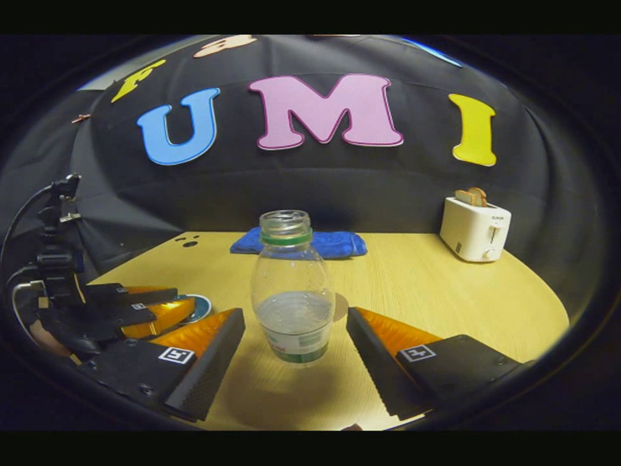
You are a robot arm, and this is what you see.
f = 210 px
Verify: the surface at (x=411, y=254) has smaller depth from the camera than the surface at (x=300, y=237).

no

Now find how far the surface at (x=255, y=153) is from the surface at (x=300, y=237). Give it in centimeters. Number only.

46.5

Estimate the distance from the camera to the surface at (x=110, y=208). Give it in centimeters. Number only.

53.1

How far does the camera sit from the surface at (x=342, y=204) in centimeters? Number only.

57.5

